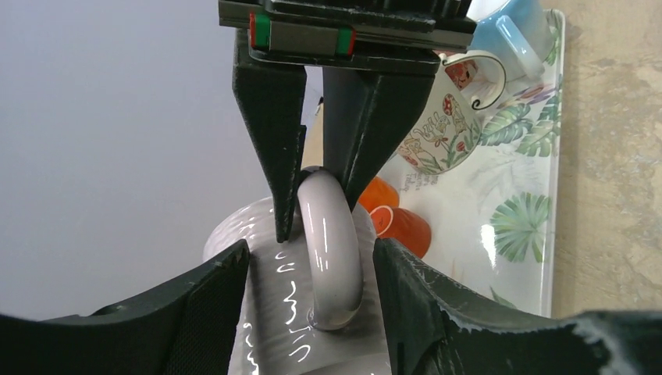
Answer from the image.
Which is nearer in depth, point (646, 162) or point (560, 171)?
point (646, 162)
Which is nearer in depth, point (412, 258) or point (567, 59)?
point (412, 258)
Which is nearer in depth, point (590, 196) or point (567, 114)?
point (590, 196)
